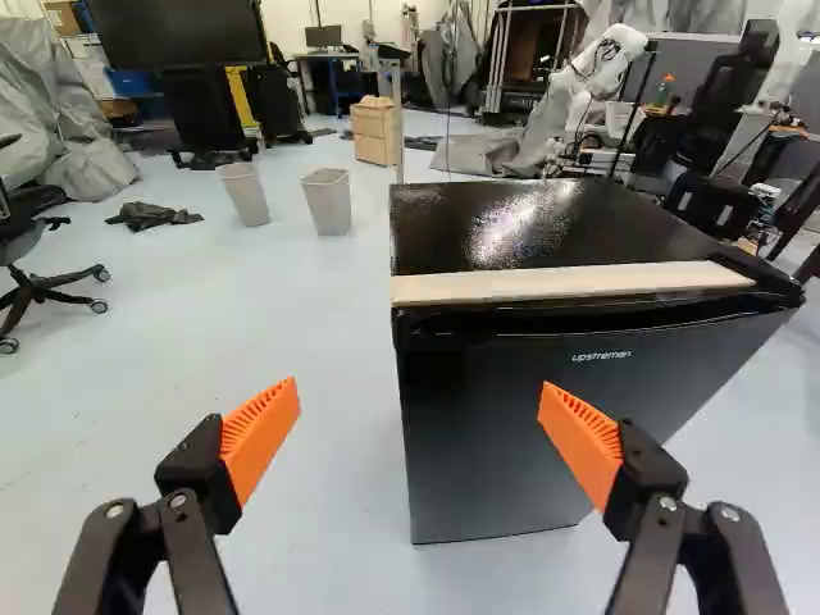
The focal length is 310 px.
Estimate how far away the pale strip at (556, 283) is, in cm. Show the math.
Physical size ≈ 42.9 cm
Endpoints: (389, 292), (741, 274)
Apparent size = √((741 - 389)² + (292 - 274)²) = 352 px
Distance from the camera = focal length · physical size / apparent size = 310 · 42.9 / 352 = 37.8 cm
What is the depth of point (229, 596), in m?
0.078
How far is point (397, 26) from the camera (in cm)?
589.3
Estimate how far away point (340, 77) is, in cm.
553.6
